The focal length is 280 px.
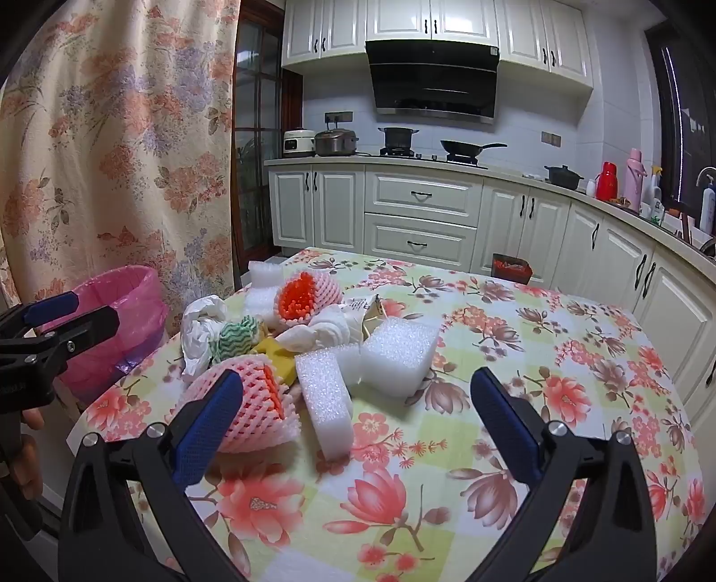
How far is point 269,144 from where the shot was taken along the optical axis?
6.646 feet

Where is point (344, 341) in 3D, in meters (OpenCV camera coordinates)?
(-0.012, 0.049, 0.288)

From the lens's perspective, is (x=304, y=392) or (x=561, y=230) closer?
(x=304, y=392)

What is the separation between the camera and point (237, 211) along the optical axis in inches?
73.75

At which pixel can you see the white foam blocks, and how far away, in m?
(394, 354), 0.255 m

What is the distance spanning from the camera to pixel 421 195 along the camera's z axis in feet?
5.248

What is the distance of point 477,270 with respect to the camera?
1676mm

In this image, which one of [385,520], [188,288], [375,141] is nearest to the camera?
[385,520]

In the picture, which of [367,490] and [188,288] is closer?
[367,490]

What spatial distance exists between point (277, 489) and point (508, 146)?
7.566ft

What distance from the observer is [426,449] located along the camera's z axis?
0.696 ft

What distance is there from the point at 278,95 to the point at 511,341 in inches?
100.30

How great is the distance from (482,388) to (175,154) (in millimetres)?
708

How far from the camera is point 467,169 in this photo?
1.402m

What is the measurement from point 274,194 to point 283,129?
2.230 ft

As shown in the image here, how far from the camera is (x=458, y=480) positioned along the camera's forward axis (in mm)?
182

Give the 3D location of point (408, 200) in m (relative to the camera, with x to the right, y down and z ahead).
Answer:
(0.326, -0.587, 1.640)

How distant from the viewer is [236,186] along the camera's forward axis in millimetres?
1818
